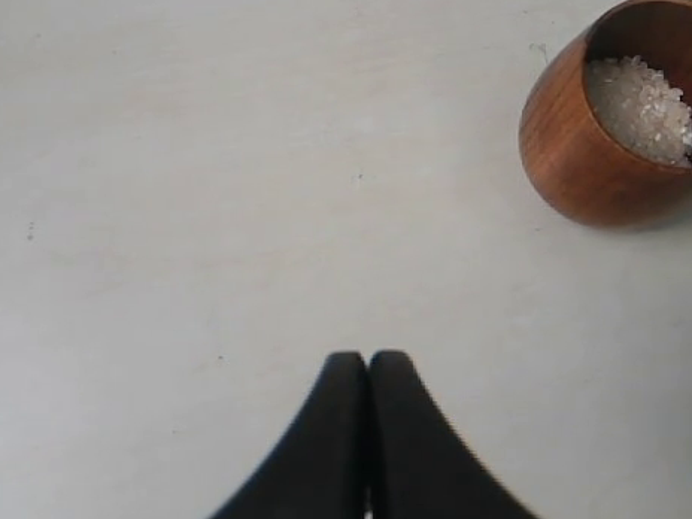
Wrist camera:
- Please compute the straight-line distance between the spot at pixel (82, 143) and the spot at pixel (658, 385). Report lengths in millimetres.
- approximately 255 mm
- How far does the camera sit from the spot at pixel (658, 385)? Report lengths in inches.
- approximately 11.8 in
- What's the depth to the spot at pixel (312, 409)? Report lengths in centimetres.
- approximately 9.7 cm
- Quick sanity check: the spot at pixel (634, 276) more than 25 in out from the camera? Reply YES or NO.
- NO
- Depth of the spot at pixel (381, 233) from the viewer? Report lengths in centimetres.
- approximately 30.5 cm
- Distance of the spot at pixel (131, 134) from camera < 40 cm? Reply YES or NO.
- YES
